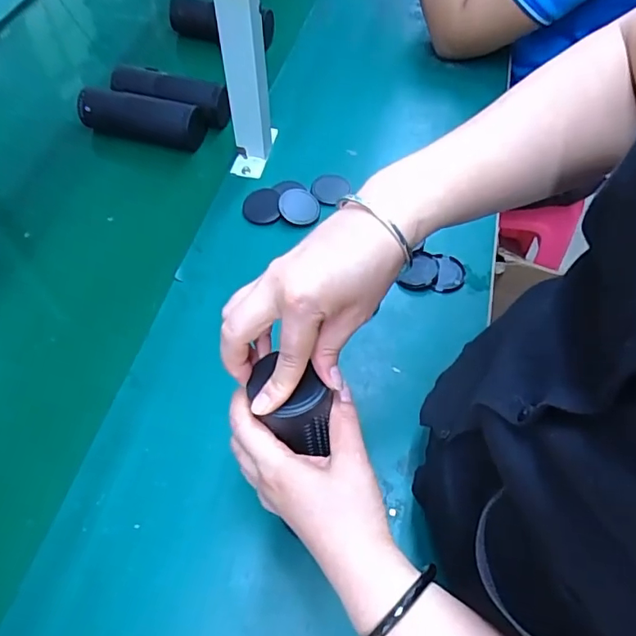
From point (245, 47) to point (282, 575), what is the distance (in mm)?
539

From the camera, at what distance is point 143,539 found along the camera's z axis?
1.405 feet

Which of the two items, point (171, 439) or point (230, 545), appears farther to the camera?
point (171, 439)

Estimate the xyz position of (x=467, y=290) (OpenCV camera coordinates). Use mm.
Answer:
(165, -30, 565)

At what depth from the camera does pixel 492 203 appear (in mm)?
329

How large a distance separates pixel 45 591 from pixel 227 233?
15.59 inches

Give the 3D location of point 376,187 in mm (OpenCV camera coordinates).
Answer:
(36, -80, 314)

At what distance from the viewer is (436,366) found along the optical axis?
51.7 cm

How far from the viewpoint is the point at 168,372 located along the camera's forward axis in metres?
0.528

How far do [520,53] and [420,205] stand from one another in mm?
673

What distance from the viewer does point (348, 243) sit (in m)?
0.290

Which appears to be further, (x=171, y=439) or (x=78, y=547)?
(x=171, y=439)

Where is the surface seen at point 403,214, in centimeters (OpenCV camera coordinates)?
(5.0, -6.0, 29.8)

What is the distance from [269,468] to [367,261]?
13.6 centimetres

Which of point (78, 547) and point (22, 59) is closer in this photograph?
point (78, 547)

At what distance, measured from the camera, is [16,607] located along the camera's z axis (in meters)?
0.408

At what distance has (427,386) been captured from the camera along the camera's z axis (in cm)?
50.6

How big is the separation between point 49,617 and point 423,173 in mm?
437

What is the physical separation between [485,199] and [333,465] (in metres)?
0.190

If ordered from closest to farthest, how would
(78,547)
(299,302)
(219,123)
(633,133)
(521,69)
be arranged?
(299,302) → (633,133) → (78,547) → (219,123) → (521,69)

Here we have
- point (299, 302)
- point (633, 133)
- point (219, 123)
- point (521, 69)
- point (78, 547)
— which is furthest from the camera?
point (521, 69)

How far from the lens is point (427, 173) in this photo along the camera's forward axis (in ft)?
1.020

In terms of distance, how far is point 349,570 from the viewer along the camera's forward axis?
0.276 meters
